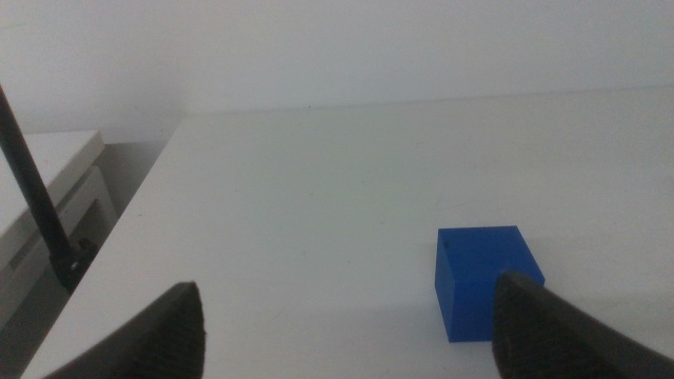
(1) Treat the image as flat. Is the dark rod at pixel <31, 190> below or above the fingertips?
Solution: Above.
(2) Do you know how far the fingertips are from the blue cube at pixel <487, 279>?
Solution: Around 17.4 cm.
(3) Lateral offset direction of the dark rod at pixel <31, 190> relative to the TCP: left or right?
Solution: Left.
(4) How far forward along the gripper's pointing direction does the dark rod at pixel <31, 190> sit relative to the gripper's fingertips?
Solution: Around 29.6 cm.
